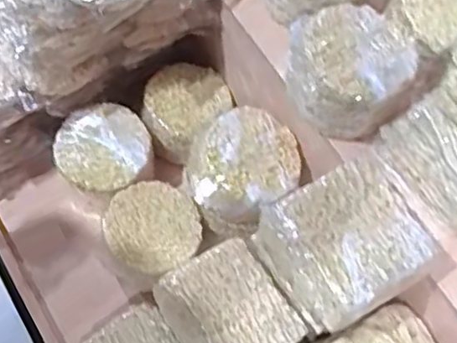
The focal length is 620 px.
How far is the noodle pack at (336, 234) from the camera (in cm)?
60.7
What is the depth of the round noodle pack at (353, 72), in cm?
63.2
